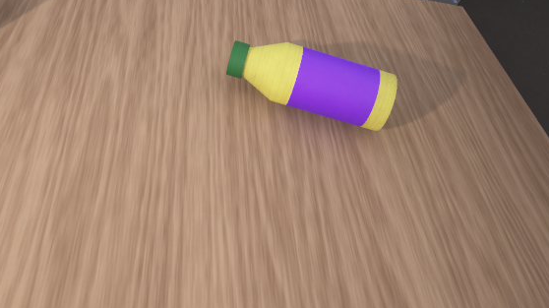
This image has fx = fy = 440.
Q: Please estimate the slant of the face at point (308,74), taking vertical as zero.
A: Approx. 49 degrees.
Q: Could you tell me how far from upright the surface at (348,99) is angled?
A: Approx. 25 degrees.
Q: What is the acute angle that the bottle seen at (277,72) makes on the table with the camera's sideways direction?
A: Approx. 9 degrees.
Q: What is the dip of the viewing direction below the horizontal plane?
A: Approx. 49 degrees.
